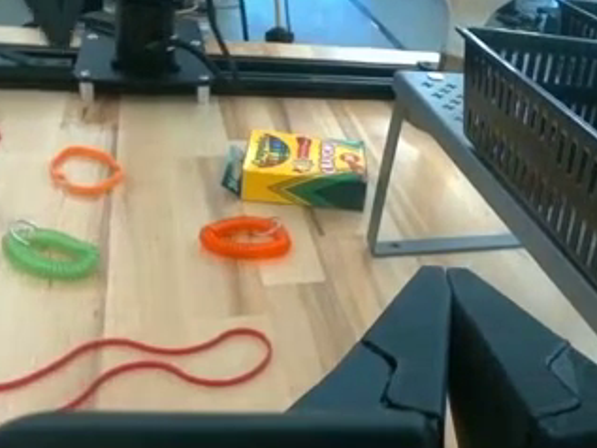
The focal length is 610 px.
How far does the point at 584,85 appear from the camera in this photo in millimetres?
296

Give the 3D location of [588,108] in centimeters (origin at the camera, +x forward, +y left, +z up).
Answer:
(30.1, -15.3, 6.1)

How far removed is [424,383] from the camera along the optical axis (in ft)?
0.214

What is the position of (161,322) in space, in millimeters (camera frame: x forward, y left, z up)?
(370, 77, -56)

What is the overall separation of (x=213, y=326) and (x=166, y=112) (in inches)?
11.80

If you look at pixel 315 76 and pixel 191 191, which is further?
pixel 315 76

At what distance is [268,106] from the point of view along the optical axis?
643 mm

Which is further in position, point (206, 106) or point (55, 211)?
point (206, 106)

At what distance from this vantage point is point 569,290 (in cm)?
21.4

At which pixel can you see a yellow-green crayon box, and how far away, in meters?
(298, 168), 0.484 meters

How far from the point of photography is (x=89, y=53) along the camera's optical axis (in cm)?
64.1

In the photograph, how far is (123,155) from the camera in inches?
20.86

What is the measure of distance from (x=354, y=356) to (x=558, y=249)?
0.577 feet

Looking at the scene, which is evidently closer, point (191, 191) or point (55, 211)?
point (55, 211)

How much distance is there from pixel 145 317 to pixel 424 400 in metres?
0.329

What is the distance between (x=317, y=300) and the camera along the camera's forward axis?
39.7 centimetres

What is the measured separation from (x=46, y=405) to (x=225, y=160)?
0.873ft

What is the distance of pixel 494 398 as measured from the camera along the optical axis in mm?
71
